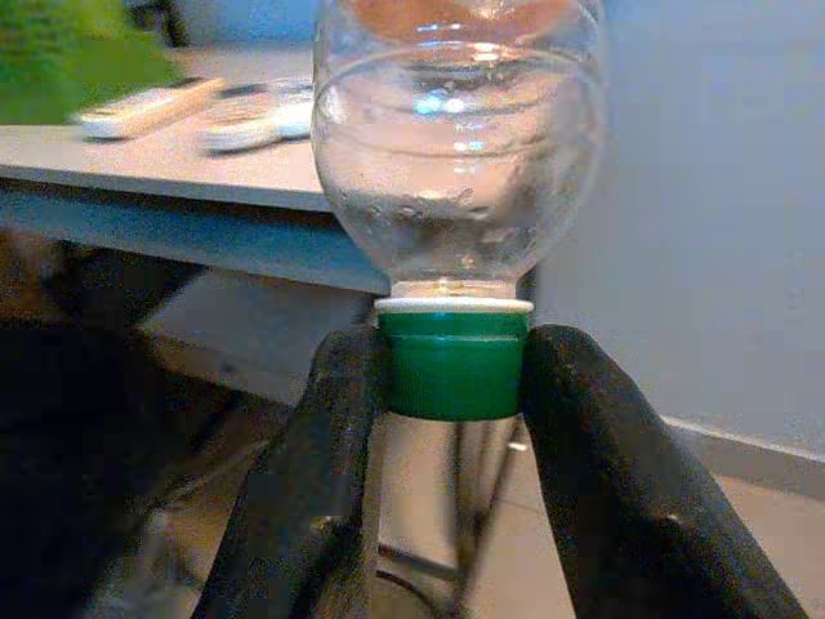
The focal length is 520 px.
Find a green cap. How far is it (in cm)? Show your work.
Position in the image: (456, 360)
Opposite edges: (449, 419), (453, 311)
Size in the image = sqrt((453 - 449)^2 + (419 - 311)^2) = 108 px
True size: about 1.9 cm
Depth = focal length * true size / size in the image = 520 * 1.9 / 108 = 9.1 cm
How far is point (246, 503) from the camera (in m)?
0.06
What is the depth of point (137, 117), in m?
0.42
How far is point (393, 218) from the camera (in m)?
0.10
